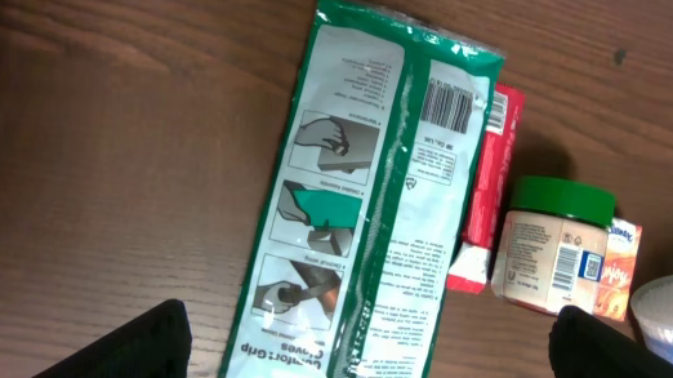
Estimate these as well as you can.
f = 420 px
Which sideways nudge to the packet near (337, 321) is the risky one with the barcode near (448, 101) nearby, left or right from the camera's view? Answer in JSON.
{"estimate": "right"}
If the barcode were pushed sideways until it fit snugly against the packet near (337, 321), which way would it travel in the photo, right or left? Answer in JSON.
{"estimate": "left"}
Trimming the image from the top edge downward, which of the packet near (337, 321) or the barcode stays visible longer? Answer in JSON.
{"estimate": "the packet"}
